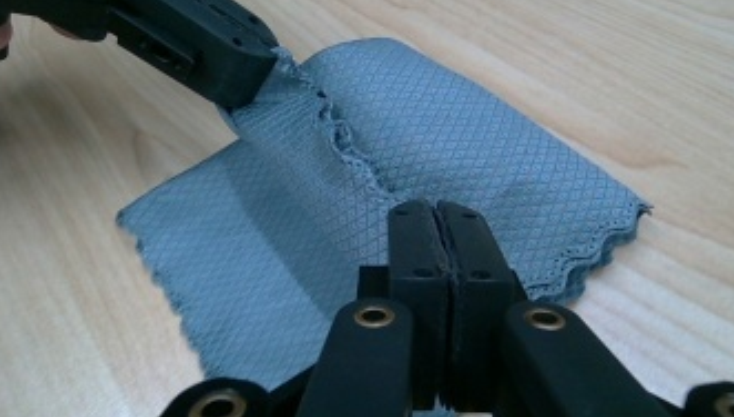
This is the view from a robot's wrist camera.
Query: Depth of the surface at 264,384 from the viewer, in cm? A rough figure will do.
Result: It's 12 centimetres away.
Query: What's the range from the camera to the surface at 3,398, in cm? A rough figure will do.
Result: It's about 14 centimetres away.
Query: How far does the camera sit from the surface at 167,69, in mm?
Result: I'd say 145 millimetres.
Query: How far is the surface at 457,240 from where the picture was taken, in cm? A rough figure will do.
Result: About 8 centimetres from the camera.
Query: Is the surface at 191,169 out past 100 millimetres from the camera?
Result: yep
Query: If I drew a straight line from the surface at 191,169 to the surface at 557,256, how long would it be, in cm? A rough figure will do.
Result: Roughly 13 centimetres in a straight line.
